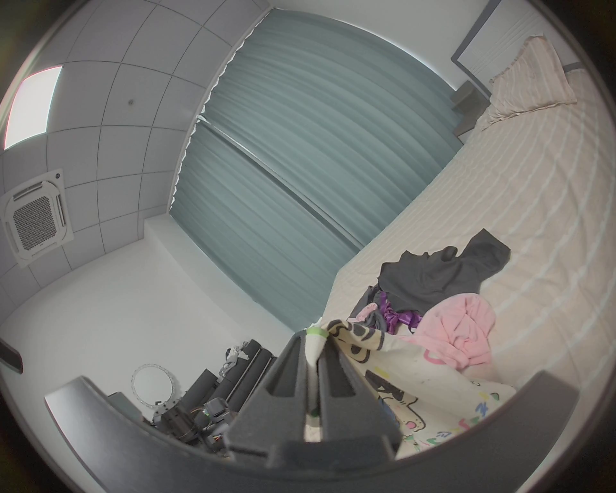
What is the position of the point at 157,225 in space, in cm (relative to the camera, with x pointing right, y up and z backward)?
(-230.0, 32.2, -198.8)

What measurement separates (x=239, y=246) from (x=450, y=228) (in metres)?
2.066

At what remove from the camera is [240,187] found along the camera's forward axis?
1717 mm

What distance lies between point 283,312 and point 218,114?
2.638m

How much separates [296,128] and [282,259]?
137.0 cm

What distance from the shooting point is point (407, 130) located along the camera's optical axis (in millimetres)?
1083

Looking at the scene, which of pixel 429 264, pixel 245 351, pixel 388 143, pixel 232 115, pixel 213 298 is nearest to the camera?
pixel 429 264

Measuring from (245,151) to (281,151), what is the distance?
0.422 meters

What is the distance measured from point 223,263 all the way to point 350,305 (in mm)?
1994

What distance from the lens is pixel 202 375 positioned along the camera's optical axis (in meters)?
1.235

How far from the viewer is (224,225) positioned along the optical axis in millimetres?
1967

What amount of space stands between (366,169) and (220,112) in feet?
5.758

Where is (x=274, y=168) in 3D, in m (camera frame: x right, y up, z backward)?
(-0.326, 0.762, -1.520)

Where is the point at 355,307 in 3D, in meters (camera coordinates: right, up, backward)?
(0.191, -0.246, -0.628)

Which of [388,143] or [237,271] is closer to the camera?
[388,143]

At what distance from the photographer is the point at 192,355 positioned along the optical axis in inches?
60.08

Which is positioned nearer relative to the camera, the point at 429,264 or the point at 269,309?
the point at 429,264

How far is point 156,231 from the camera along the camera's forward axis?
1912 mm

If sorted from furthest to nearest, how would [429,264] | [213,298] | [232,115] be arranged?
[213,298]
[232,115]
[429,264]

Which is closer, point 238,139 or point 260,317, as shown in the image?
point 238,139

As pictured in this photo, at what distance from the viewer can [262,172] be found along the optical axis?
1.580m

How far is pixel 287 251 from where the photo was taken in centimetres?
182.8

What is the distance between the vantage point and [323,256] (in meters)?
1.723
